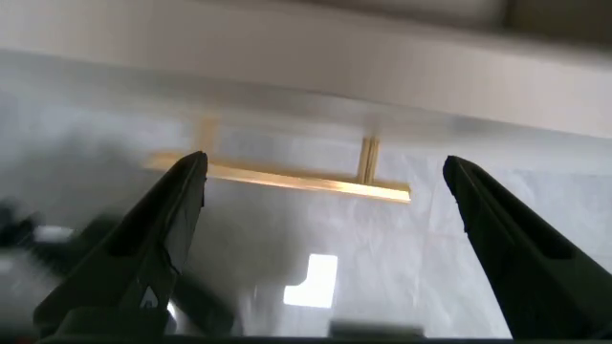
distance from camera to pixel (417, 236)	62.4 centimetres
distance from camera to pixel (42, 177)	60.2 centimetres
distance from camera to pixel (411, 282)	62.7 centimetres
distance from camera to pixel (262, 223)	61.7 centimetres
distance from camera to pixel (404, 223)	62.2 centimetres
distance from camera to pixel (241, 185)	61.7 centimetres
